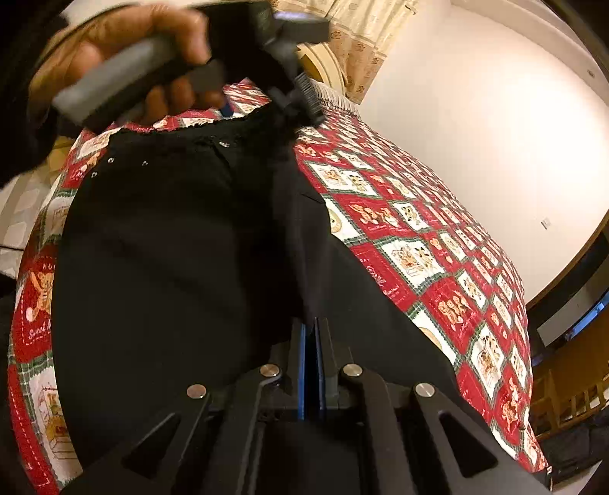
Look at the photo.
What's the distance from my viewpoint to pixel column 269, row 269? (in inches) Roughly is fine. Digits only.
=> 7
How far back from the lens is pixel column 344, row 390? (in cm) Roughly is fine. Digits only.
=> 7
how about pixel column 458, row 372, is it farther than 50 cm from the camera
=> No
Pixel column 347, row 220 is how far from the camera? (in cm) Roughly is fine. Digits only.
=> 31
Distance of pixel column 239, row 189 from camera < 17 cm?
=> No
